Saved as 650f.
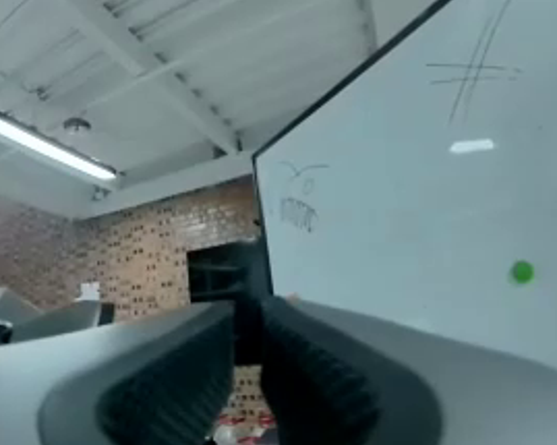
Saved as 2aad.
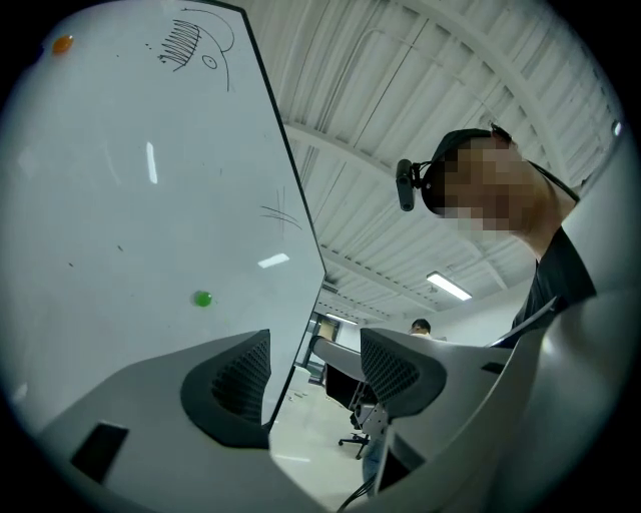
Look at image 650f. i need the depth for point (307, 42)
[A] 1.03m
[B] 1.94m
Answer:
B
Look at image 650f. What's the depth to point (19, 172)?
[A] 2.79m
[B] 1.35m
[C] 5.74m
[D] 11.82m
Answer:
A
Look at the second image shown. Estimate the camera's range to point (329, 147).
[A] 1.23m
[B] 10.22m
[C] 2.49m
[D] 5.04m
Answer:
A
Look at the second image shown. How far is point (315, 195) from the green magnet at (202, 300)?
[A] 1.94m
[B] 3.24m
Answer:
A
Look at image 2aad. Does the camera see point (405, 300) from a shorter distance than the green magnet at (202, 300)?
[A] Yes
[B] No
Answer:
B
